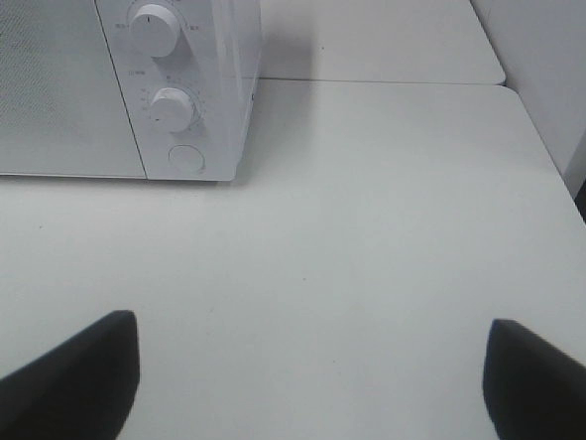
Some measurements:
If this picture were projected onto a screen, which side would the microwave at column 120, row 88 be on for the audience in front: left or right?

left

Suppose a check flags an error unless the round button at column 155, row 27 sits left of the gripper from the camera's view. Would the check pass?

yes

